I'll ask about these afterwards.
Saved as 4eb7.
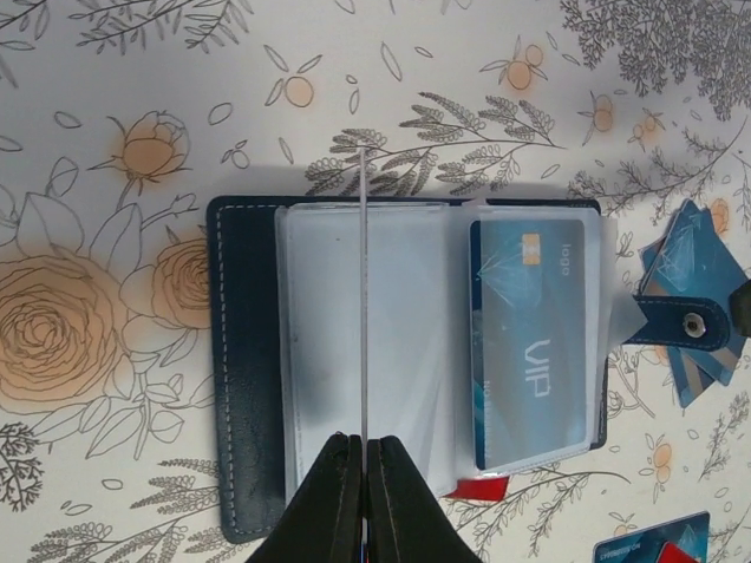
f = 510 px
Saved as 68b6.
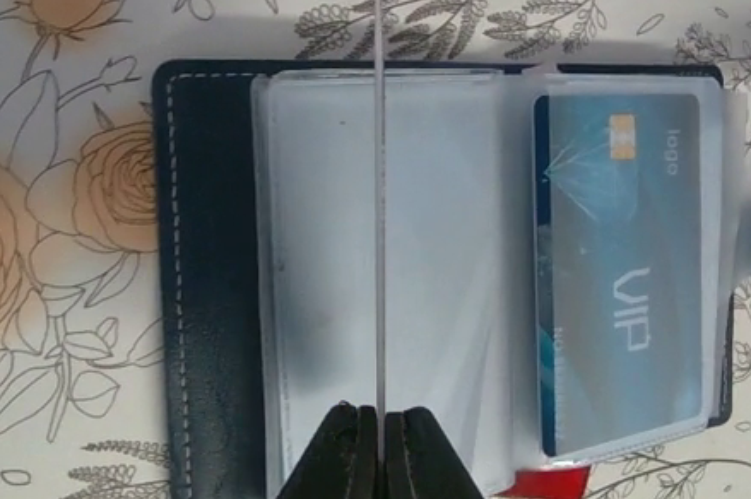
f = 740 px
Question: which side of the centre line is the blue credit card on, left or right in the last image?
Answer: right

